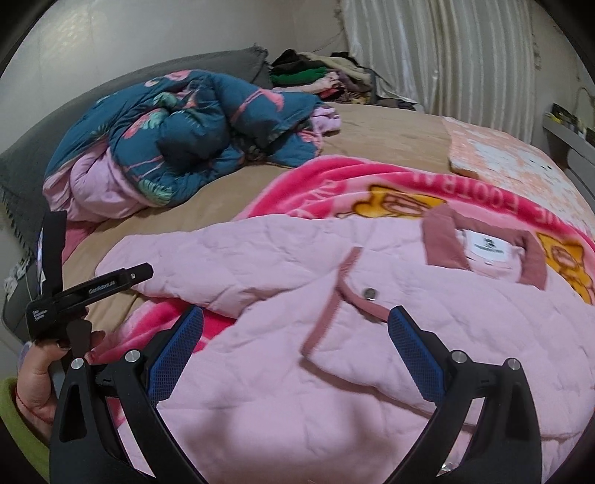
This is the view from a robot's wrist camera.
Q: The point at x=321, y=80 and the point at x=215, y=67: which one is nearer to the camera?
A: The point at x=215, y=67 is the nearer one.
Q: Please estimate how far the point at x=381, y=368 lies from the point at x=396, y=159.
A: They're about 592 mm apart.
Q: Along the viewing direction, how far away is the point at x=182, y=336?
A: Approximately 85 mm.
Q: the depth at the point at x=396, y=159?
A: Roughly 585 mm from the viewpoint.
